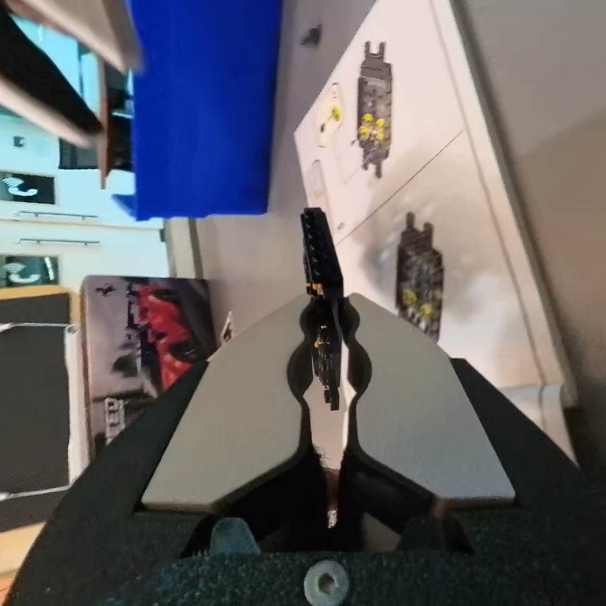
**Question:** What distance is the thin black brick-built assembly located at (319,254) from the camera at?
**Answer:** 0.144 m.

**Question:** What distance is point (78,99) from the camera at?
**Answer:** 0.107 m.

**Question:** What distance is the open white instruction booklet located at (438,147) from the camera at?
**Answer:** 0.161 m.

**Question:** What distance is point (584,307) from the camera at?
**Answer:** 0.110 m.

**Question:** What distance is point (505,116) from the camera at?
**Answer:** 0.135 m.

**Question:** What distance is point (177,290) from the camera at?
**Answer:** 0.498 m.

